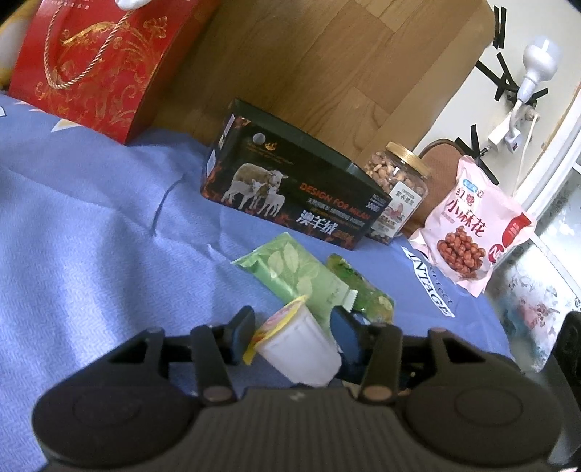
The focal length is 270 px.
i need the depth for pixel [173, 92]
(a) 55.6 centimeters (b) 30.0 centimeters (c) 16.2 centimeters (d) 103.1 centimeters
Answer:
(b) 30.0 centimeters
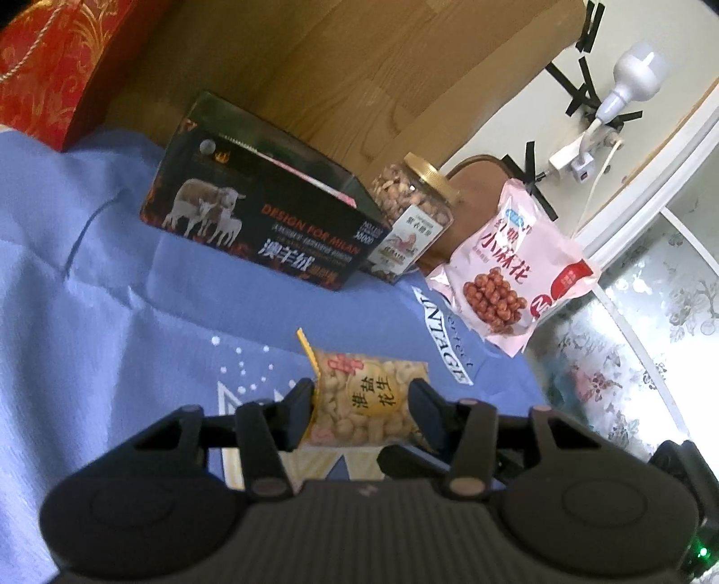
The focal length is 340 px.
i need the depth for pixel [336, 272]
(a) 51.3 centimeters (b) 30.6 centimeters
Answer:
(b) 30.6 centimeters
